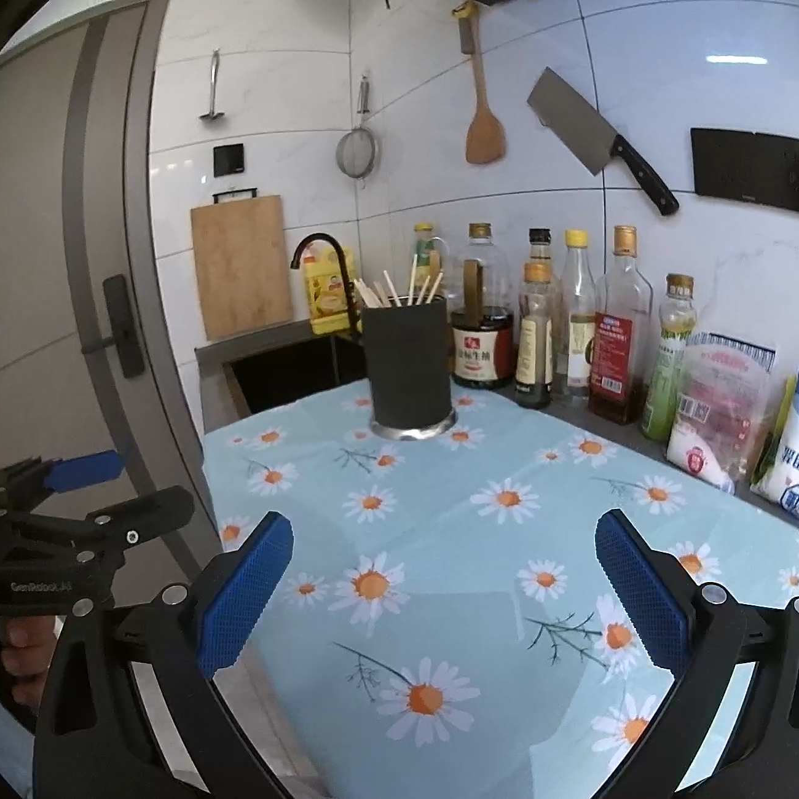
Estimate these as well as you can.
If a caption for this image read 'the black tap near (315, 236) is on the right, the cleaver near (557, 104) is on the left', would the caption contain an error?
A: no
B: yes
B
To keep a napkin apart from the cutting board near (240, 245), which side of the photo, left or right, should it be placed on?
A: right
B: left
A
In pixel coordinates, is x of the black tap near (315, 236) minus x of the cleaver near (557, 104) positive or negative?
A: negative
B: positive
A
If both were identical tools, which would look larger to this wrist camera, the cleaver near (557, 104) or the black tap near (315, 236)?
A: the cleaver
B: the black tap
A
